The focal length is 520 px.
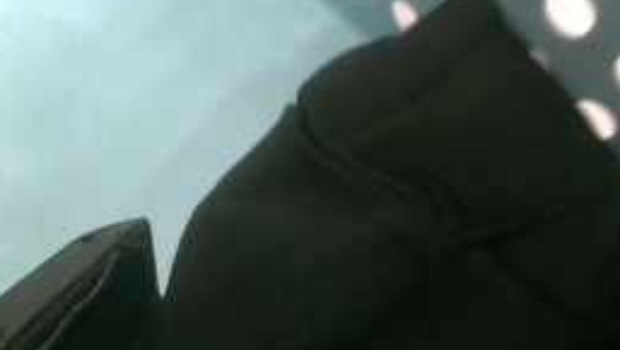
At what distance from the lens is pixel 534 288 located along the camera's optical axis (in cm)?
7.7

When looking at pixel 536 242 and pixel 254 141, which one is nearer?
pixel 536 242

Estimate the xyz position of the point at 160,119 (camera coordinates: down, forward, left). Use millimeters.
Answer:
(-14, 139, 38)

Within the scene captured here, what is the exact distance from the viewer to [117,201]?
0.433ft

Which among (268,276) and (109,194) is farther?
(109,194)

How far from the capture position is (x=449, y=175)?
3.22 inches

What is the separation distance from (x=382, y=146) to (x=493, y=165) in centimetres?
1.8

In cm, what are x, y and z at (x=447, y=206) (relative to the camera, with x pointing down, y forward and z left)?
(0.5, 8.0, -2.1)

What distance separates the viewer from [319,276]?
0.258ft

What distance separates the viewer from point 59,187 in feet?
0.440

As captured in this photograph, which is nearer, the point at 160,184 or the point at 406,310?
the point at 406,310

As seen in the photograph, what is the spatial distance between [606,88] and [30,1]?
147mm

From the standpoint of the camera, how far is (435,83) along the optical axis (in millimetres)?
86

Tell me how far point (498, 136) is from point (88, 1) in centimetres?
12.1

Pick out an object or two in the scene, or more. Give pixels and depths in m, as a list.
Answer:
- black cloth [411,278]: 0.075 m

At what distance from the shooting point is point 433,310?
75 mm

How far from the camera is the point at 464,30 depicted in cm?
8.4

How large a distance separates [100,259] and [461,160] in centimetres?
5.7
